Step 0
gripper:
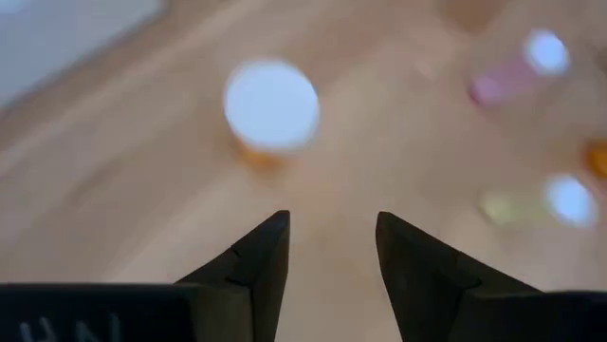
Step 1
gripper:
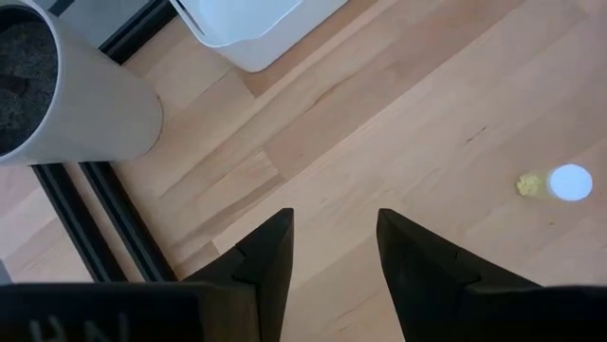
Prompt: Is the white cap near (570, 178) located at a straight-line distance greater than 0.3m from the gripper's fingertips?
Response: Nope.

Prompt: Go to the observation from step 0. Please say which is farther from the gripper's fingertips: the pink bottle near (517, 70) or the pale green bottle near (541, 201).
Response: pale green bottle

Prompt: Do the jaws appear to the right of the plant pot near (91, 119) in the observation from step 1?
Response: Yep.

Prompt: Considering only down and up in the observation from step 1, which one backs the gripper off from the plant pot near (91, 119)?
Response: down

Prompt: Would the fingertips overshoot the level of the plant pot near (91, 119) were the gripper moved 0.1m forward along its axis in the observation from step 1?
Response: Nope.

